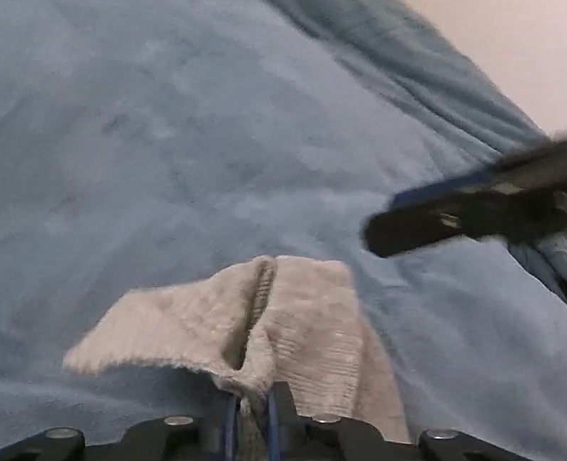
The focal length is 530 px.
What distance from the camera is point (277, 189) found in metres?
0.35

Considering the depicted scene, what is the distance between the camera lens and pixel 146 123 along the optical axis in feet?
1.10

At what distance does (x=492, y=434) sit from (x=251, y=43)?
382mm

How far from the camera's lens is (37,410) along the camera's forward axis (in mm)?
183

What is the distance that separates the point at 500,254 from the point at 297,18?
2.382 ft

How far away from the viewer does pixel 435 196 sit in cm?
19.3

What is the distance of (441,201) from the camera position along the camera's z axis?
0.619 ft

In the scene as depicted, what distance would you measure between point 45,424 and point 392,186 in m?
0.33

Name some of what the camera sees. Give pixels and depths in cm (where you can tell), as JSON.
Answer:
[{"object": "small grey knitted garment", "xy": [257, 324]}, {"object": "light blue fleece blanket", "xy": [5, 119], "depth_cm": 28.0}]

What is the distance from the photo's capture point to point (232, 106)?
38.7cm

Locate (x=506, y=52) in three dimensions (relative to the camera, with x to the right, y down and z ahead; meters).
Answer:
(0.464, -0.374, 0.993)

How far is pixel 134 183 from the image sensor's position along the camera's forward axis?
0.976 feet

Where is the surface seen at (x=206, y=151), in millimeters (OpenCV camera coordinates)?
(-50, -52, 343)

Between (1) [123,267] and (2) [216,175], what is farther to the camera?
(2) [216,175]

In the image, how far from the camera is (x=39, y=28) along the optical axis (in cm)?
35.7

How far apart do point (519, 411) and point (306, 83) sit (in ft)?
1.05

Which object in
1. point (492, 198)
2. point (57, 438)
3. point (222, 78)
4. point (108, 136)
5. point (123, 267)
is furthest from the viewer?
point (222, 78)

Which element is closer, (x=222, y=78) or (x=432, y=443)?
(x=432, y=443)
